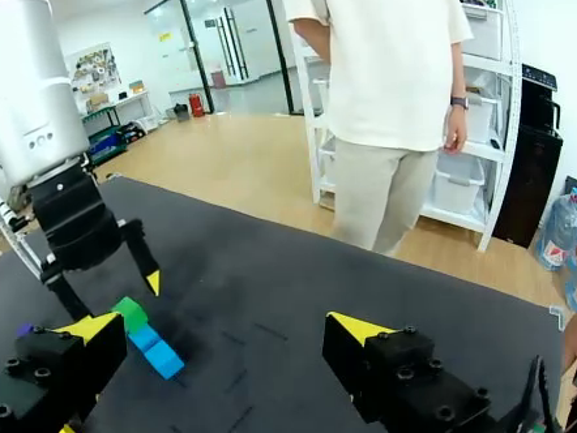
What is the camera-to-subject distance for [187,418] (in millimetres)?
219

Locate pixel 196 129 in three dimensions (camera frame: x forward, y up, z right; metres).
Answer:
(3.448, 1.186, -1.205)

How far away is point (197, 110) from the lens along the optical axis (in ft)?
12.43

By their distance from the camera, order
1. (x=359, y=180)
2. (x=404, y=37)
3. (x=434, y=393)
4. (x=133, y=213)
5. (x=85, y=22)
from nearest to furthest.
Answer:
(x=434, y=393) < (x=404, y=37) < (x=133, y=213) < (x=359, y=180) < (x=85, y=22)

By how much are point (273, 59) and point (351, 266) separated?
11.082ft

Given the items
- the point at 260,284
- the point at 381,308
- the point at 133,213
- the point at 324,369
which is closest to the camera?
the point at 324,369

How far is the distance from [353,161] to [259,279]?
391 millimetres

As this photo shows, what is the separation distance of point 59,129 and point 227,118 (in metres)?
3.78

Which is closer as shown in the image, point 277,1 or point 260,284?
point 260,284

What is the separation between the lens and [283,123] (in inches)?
123.71

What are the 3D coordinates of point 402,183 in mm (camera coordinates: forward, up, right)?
(738, 93, 329)

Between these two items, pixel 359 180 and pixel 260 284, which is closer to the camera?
pixel 260 284

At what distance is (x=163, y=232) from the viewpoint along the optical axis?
1.631 feet

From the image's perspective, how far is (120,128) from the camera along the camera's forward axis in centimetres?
329.2

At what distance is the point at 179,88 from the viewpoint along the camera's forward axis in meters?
3.96

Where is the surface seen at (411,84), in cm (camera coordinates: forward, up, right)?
(50.4, 27.8, 27.8)

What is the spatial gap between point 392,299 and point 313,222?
51.11 inches

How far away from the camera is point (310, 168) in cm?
216.0

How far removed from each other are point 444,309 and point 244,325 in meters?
0.26

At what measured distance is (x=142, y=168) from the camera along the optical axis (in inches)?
104.49

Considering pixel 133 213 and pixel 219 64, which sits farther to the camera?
pixel 219 64

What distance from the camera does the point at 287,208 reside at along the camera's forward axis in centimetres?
178.0

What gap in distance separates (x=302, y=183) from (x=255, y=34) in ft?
7.56
